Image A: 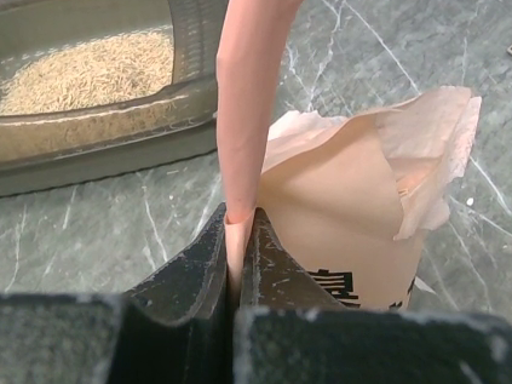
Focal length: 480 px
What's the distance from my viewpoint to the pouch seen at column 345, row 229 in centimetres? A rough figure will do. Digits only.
16
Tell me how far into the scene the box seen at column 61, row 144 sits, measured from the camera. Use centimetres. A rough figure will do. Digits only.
41
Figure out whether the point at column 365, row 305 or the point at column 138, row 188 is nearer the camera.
point at column 365, row 305
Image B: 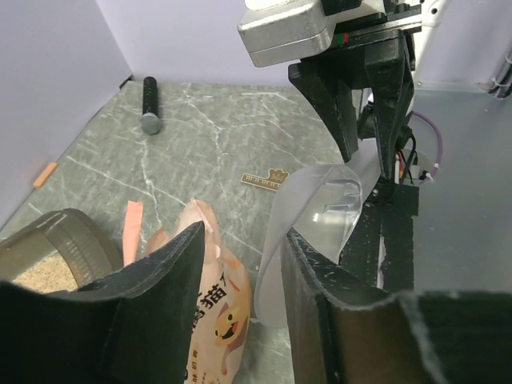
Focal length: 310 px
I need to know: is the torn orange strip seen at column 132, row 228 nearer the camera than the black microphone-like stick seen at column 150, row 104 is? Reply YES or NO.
YES
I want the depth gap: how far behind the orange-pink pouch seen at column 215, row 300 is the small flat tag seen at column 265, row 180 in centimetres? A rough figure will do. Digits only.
30
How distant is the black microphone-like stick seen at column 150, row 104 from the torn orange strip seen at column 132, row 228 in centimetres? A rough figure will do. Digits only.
66
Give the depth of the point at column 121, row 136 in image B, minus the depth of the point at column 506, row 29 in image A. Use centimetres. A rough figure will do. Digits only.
31
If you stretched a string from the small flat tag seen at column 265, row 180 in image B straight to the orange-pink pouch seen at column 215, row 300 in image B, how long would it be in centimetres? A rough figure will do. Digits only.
34
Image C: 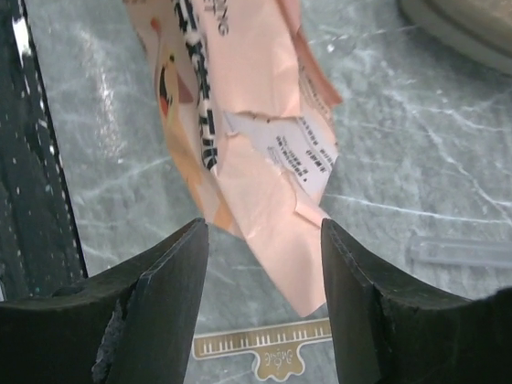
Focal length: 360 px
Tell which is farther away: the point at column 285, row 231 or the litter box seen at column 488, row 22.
litter box seen at column 488, row 22
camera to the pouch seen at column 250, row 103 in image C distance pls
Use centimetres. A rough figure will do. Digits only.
22
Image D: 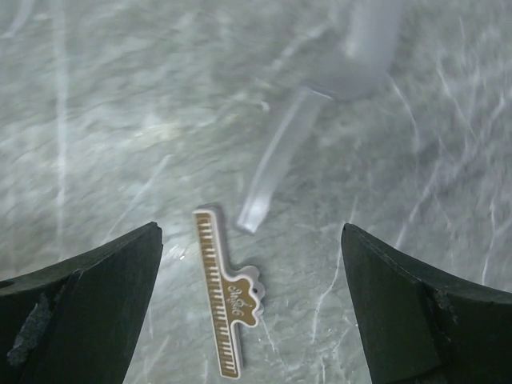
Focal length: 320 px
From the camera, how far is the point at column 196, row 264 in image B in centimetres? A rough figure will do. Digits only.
13
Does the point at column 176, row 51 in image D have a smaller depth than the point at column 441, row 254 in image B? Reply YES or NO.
YES
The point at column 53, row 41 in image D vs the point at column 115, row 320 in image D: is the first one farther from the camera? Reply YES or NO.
YES
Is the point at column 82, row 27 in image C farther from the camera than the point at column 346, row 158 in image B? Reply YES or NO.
YES
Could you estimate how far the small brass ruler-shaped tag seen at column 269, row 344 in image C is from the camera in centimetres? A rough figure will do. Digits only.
33
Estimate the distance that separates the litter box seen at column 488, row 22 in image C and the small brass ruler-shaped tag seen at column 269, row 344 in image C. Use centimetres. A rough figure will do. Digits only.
34
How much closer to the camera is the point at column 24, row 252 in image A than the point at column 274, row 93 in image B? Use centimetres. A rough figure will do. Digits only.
40
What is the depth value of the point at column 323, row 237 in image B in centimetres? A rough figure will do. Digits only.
21
